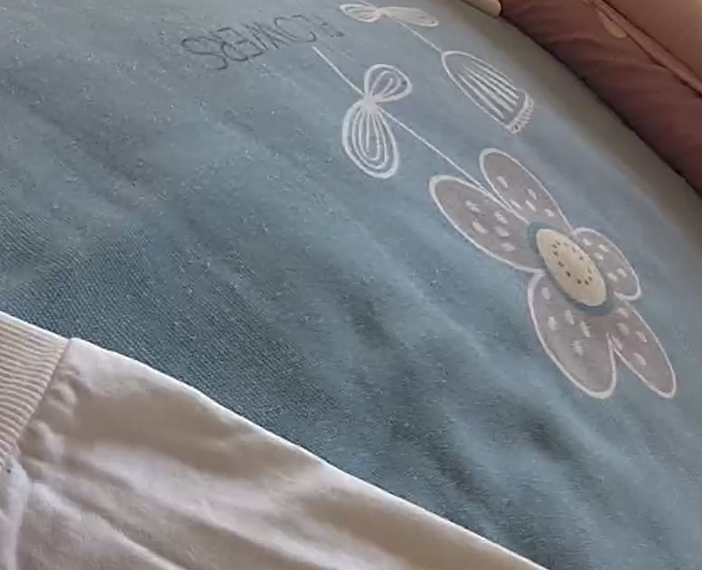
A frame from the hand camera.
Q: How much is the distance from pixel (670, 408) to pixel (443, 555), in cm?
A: around 21cm
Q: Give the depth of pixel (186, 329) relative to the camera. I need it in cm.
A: around 20cm
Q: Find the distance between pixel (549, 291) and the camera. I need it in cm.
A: around 34cm
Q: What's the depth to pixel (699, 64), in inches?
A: around 27in
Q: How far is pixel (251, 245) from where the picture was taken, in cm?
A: around 24cm
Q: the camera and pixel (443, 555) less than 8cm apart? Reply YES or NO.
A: NO
